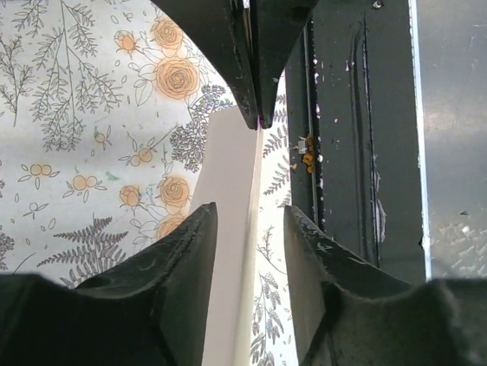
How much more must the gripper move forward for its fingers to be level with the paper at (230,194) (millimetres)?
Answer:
About 35 millimeters, forward only.
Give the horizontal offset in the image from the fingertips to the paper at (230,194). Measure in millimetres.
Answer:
Roughly 9 millimeters to the left.
